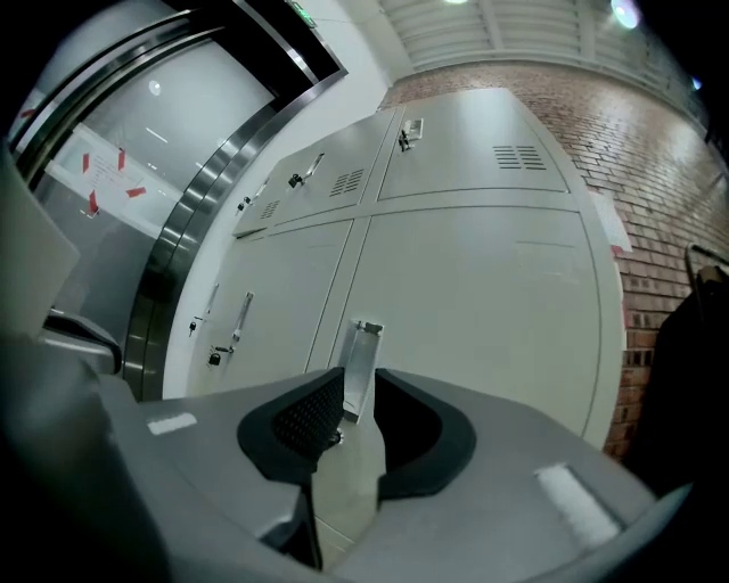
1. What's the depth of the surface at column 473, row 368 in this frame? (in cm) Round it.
around 12 cm
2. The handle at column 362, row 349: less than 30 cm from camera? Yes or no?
yes
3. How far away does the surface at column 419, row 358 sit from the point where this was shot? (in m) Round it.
around 0.14 m
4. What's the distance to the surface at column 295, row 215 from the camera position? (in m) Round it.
around 0.35 m
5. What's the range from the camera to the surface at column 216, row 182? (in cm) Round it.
around 48 cm
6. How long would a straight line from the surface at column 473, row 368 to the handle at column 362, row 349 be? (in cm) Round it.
around 10 cm
